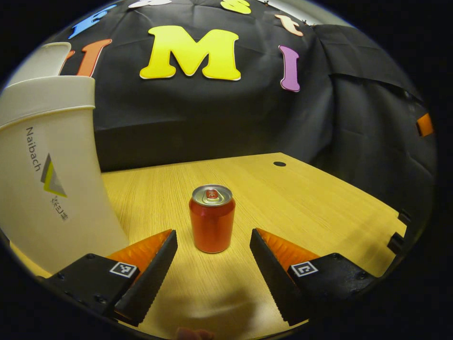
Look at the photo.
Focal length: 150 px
The red metal pop can — how wide is it in reality? 5.4 cm
Need depth of the red metal pop can from the camera. 17.5 cm
